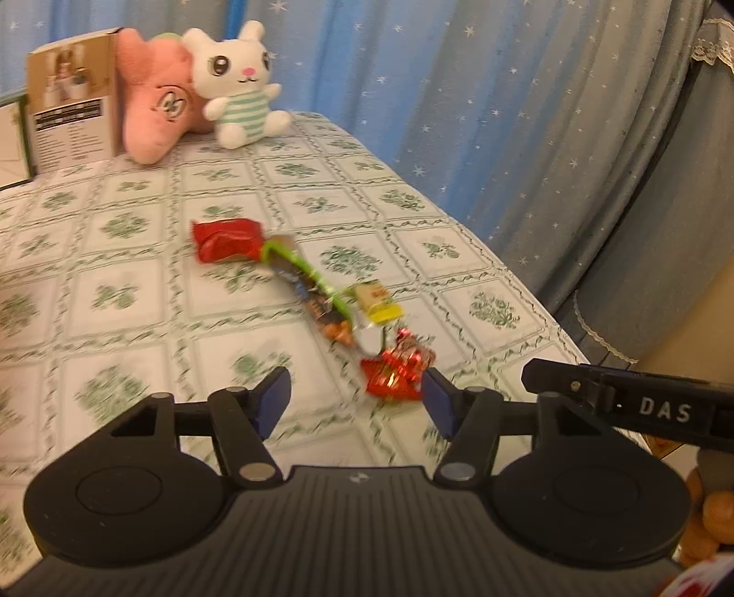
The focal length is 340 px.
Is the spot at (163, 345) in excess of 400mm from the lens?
no

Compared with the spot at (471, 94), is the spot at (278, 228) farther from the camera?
no

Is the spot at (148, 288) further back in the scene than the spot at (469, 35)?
no

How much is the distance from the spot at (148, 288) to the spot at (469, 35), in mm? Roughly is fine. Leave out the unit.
756

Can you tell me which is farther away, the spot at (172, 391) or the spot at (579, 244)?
spot at (579, 244)

